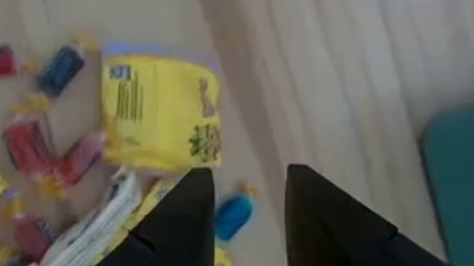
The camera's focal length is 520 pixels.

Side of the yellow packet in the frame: left.
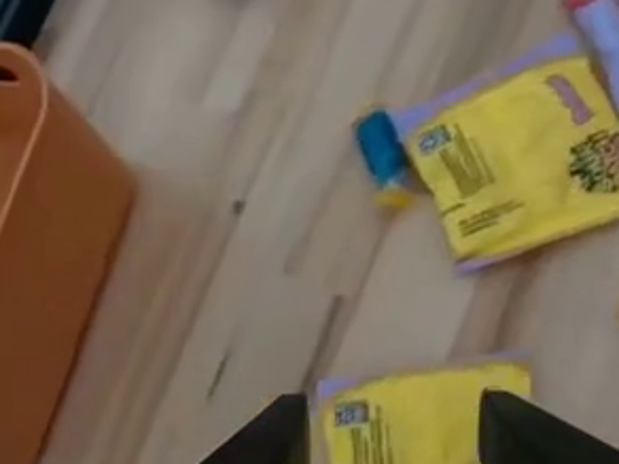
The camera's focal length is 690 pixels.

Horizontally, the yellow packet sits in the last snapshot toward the right.
